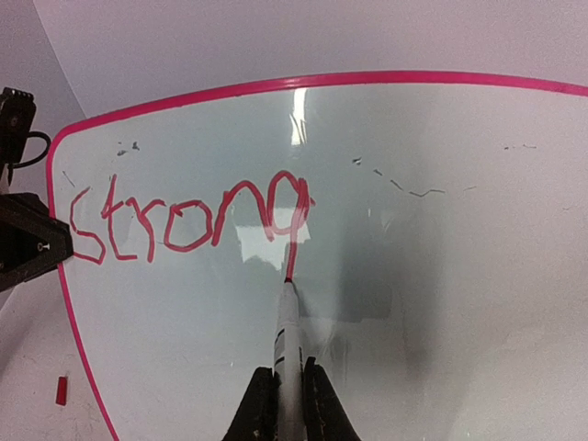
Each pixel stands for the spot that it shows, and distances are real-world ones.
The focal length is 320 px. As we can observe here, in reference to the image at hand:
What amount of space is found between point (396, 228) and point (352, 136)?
0.149 ft

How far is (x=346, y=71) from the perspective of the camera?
0.450 m

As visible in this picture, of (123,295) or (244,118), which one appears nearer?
(244,118)

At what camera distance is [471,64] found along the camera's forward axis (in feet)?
1.220

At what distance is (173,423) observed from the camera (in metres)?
0.161

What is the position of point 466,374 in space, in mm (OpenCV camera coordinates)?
(94, 81, 136)

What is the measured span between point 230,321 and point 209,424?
0.072 m

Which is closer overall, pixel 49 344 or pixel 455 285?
pixel 455 285

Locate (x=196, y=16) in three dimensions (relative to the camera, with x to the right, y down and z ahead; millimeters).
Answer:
(-152, -340, 437)

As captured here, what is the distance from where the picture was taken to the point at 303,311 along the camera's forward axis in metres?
0.146

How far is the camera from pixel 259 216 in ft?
0.481

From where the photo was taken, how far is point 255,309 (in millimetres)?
149

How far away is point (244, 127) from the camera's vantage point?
0.470 ft

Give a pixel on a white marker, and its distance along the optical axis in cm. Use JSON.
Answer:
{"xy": [288, 334], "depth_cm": 10.8}

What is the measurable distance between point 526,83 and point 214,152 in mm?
161

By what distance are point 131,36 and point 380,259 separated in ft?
2.008

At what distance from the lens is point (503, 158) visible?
0.403 feet

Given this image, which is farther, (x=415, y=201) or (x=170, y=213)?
(x=170, y=213)

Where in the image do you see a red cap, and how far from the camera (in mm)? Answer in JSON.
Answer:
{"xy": [62, 390], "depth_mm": 308}
